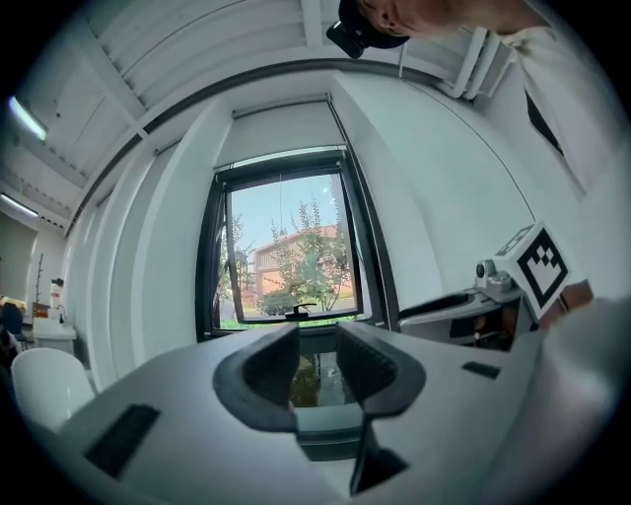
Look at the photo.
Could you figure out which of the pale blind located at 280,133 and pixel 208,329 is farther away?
Looks like the pale blind located at 280,133.
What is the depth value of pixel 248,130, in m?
It's about 0.751 meters away.
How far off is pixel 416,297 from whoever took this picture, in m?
Around 0.338 meters.
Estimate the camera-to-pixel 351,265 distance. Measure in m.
Roughly 0.740 meters from the viewpoint.
